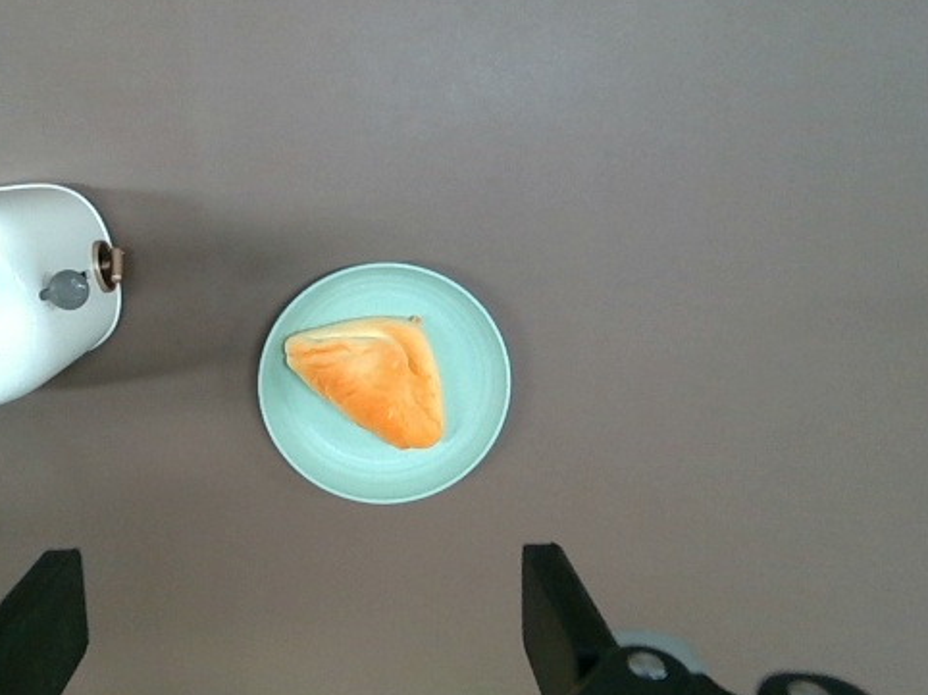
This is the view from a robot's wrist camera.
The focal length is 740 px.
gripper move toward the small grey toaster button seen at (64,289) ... 0.167 m to the left, 0.013 m up, 0.292 m forward
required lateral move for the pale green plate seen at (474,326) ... right
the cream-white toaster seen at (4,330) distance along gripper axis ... 0.280 m
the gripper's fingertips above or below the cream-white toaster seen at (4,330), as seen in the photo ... below
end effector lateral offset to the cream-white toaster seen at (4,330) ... 0.199 m to the left
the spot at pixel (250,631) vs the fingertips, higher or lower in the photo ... lower
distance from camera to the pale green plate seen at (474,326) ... 0.590 m
